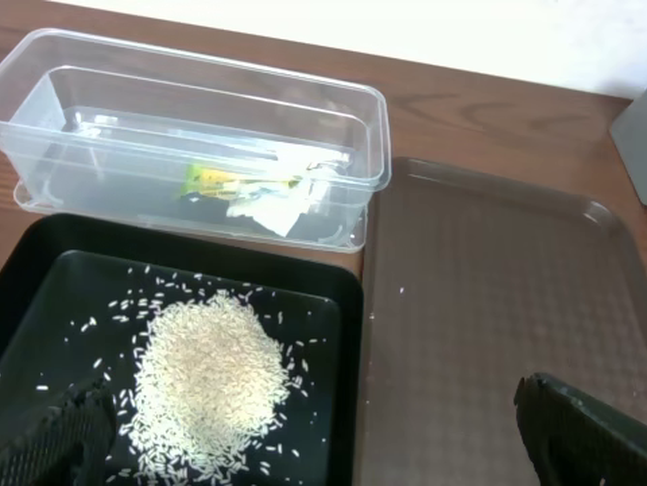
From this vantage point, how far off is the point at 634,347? 41.8 centimetres
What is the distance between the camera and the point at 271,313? 37.3 centimetres
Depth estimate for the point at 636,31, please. 60.3 centimetres
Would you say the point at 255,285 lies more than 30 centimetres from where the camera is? yep
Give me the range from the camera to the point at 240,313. 36.6 centimetres
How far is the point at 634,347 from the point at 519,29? 43.4 centimetres
